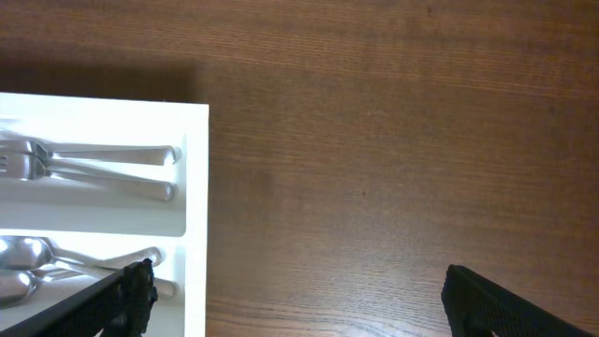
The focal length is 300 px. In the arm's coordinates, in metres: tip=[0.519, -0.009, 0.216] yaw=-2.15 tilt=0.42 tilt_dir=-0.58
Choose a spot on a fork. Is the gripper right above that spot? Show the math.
Fork: pixel (21, 167)
Where the gripper would land: (297, 200)
Gap right in the picture ≈ -0.272 m
Gap up in the picture ≈ 0.032 m
Picture right, in the arm's axes = (cos(yaw), sin(yaw)) = (cos(-2.15), sin(-2.15)) = (-0.547, -0.837)
Picture up, in the arm's axes = (-sin(yaw), cos(yaw)) = (0.837, -0.547)
Move = gap right × picture right + gap up × picture up = -0.272 × (-0.547, -0.837) + 0.032 × (0.837, -0.547) = (0.176, 0.210) m
New position = tip + move = (0.519, -0.009) + (0.176, 0.210) = (0.695, 0.201) m
Distance to move = √(0.176² + 0.210²) = 0.274 m
Lined up (within 0.02 m)? 0.274 ≥ 0.02, so no
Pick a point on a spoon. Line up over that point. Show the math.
Spoon: pixel (20, 282)
Where the gripper would land: (297, 200)
Gap right in the picture ≈ -0.278 m
Gap up in the picture ≈ -0.084 m
Picture right, in the arm's axes = (cos(yaw), sin(yaw)) = (cos(-2.15), sin(-2.15)) = (-0.547, -0.837)
Picture up, in the arm's axes = (-sin(yaw), cos(yaw)) = (0.837, -0.547)
Move = gap right × picture right + gap up × picture up = -0.278 × (-0.547, -0.837) + (-0.084) × (0.837, -0.547) = (0.082, 0.279) m
New position = tip + move = (0.519, -0.009) + (0.082, 0.279) = (0.601, 0.270) m
Distance to move = √(0.082² + 0.279²) = 0.291 m
Lined up to begin with (within 0.02 m)? 0.291 ≥ 0.02, so no
